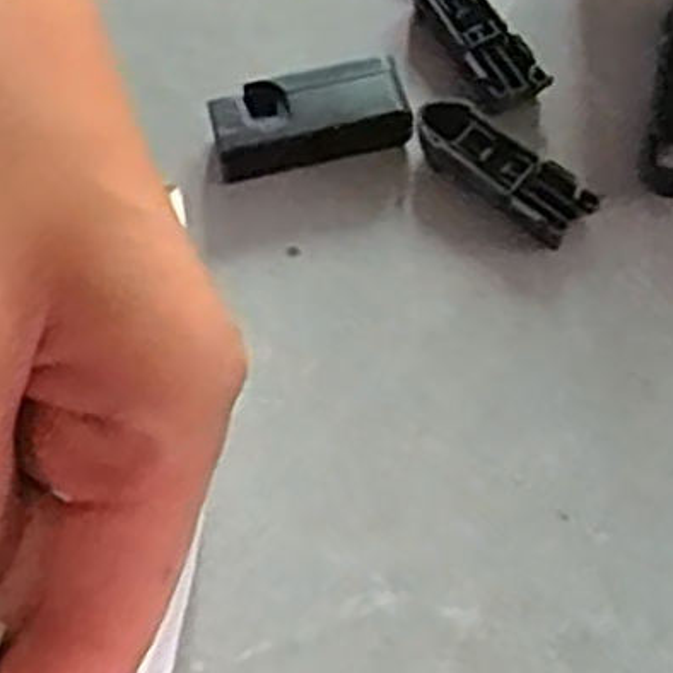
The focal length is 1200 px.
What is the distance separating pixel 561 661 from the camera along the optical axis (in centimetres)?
30.3

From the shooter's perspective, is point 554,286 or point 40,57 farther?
point 554,286

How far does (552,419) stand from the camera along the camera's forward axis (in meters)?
0.33

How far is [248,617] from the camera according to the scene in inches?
12.16

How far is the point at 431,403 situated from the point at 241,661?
0.271 ft

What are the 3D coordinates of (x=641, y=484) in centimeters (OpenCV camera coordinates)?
(8.1, 3.9, 32.1)

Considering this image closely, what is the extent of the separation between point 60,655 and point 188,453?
0.121 feet

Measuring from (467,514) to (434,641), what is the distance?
0.03 m

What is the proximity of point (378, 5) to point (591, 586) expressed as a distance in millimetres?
193

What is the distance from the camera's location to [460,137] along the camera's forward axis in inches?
13.77

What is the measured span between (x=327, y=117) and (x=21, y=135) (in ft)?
0.60

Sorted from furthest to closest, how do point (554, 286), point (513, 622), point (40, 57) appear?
point (554, 286), point (513, 622), point (40, 57)

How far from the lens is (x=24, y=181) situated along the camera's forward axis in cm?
17.3

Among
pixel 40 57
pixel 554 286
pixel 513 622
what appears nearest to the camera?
pixel 40 57

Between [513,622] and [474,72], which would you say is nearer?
[513,622]

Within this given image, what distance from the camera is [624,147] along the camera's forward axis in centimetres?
35.7

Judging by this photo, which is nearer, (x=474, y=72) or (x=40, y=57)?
(x=40, y=57)

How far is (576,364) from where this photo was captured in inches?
13.19

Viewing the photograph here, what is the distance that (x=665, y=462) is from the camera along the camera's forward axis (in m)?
0.32

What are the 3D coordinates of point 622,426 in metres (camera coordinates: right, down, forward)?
(0.078, 0.024, 0.327)

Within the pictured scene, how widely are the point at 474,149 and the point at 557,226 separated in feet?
0.11

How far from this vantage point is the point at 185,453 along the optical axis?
0.621ft

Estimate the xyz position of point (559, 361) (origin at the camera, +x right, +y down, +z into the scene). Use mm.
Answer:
(63, 7, 336)
